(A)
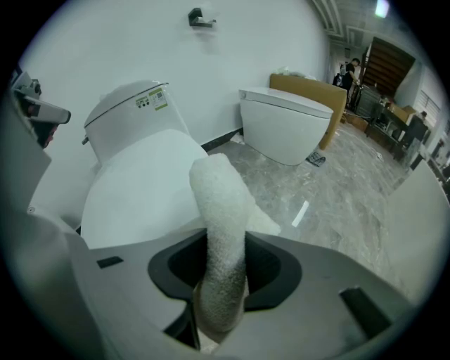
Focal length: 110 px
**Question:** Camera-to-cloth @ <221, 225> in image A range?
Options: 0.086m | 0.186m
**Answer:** 0.086m

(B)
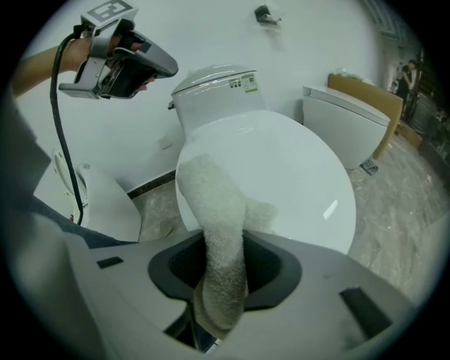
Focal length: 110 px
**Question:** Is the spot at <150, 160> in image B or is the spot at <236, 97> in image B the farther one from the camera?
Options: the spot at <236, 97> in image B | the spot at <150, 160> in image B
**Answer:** the spot at <150, 160> in image B

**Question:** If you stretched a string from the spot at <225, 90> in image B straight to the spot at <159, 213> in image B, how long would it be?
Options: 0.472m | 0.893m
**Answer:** 0.893m

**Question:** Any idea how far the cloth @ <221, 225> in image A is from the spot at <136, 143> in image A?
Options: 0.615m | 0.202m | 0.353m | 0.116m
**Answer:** 0.353m

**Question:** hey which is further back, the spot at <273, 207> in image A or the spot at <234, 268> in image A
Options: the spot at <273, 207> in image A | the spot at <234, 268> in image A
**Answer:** the spot at <273, 207> in image A

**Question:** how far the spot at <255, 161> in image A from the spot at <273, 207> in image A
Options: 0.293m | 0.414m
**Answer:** 0.414m

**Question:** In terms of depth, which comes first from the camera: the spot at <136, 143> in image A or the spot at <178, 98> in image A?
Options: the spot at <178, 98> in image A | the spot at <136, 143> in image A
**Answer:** the spot at <136, 143> in image A

